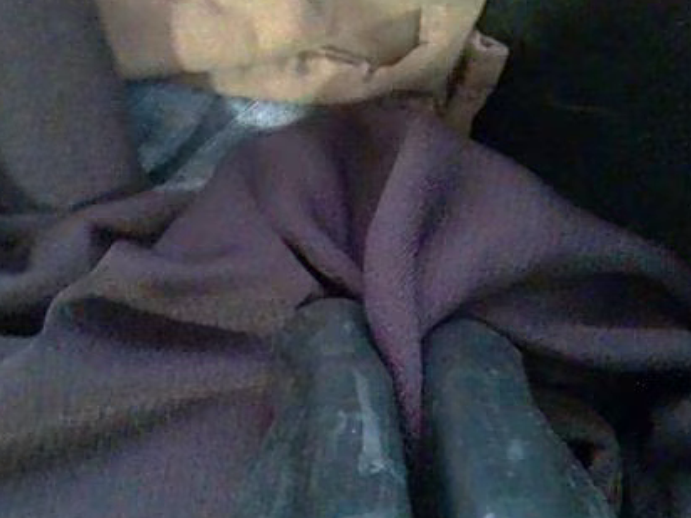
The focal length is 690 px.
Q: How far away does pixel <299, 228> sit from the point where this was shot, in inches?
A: About 3.8 in
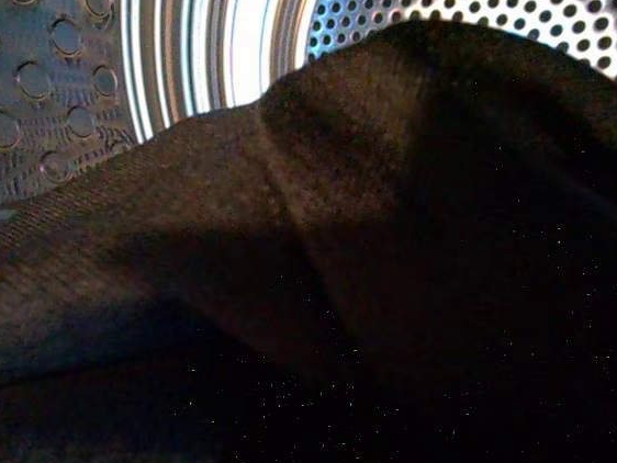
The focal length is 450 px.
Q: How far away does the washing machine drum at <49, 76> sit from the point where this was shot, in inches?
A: About 11.3 in
